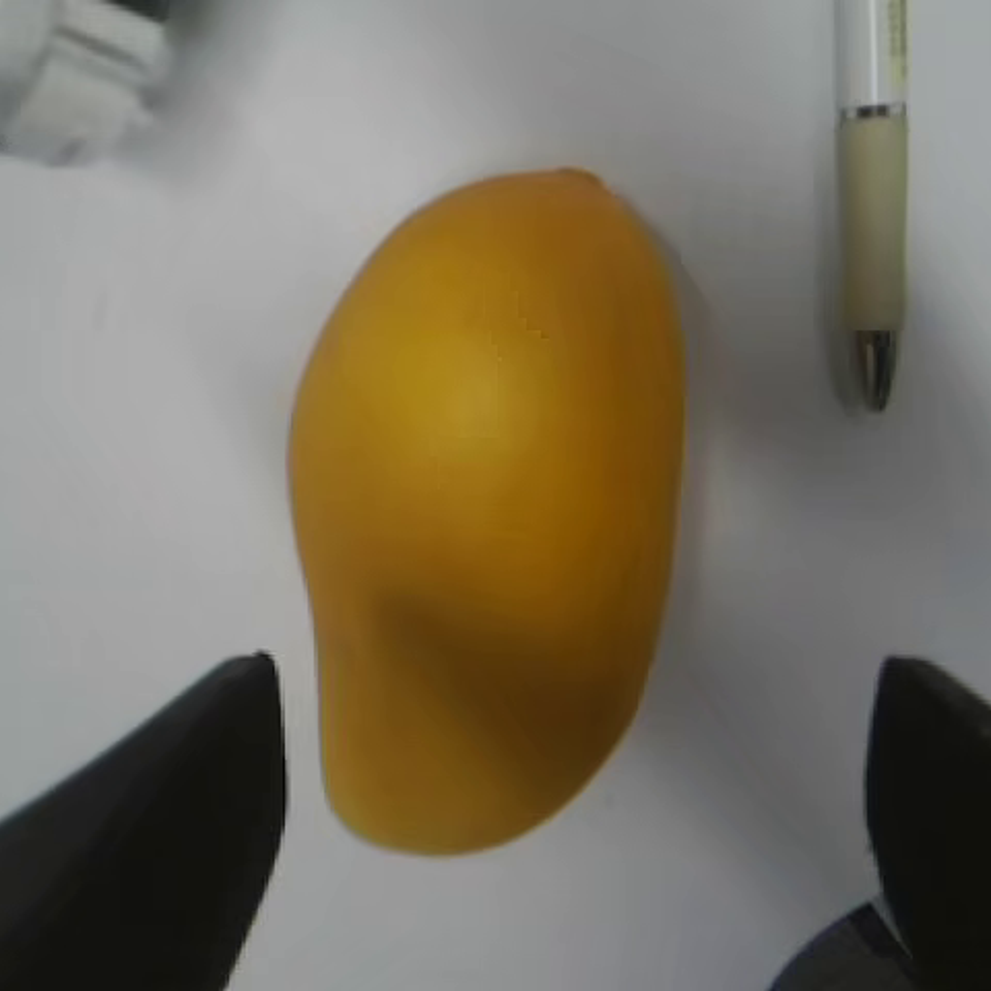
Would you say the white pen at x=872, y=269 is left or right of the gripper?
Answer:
The white pen at x=872, y=269? right.
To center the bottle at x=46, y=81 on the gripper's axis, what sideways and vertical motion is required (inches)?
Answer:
Shift 3.1 inches left and 2.9 inches up.
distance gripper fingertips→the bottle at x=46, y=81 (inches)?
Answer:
Around 4.9 inches to the bottle at x=46, y=81.
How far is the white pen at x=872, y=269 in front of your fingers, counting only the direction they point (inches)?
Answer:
Something like 3.6 inches.
